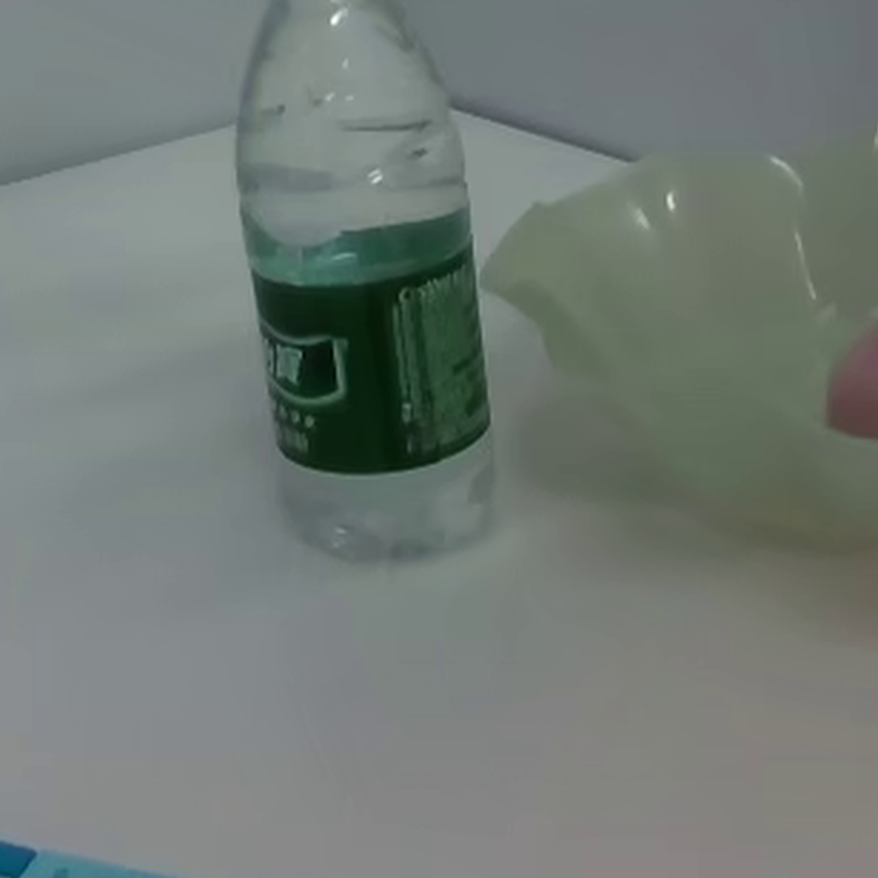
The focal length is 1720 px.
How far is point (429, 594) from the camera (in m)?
0.448
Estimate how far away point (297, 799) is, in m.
0.376
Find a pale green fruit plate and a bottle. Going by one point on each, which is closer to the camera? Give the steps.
Pale green fruit plate: at (708, 289), depth ≈ 55.5 cm
Bottle: at (346, 138), depth ≈ 42.9 cm
Depths: 42.9 < 55.5
Closer: bottle
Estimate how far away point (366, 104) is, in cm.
42.9
